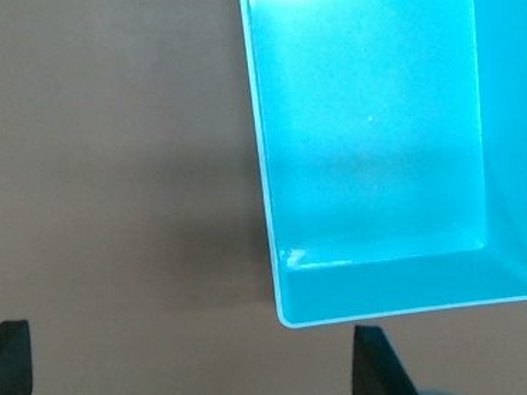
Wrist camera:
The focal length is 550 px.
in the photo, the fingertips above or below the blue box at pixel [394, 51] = below
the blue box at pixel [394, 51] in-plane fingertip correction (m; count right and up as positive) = +0.18, +0.10
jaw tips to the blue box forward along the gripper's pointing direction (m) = 0.39
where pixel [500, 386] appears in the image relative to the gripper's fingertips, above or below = below
